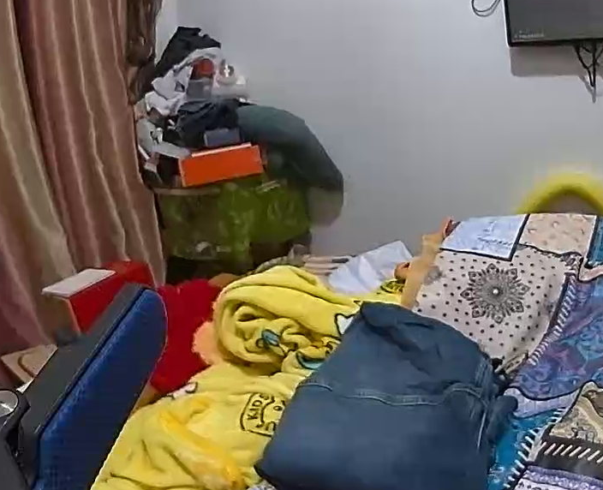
Operator: What is the distance between the camera and pixel column 116, row 277?
Robot: roughly 4.3 ft
Operator: Identify the one closer to the camera: pixel column 239, row 288 or pixel column 263, row 209.
Robot: pixel column 239, row 288
Operator: Tell which is farther away: pixel column 533, row 91 or pixel column 173, row 489.
Robot: pixel column 533, row 91
Operator: How far do you reckon pixel column 533, row 91 is from pixel column 263, row 209?
Robot: roughly 3.3 ft
Operator: How far does the camera sit from pixel column 109, row 104?
Robot: roughly 6.2 ft
Operator: how far is it pixel column 173, row 489 to pixel column 589, row 72
Robot: roughly 5.0 ft
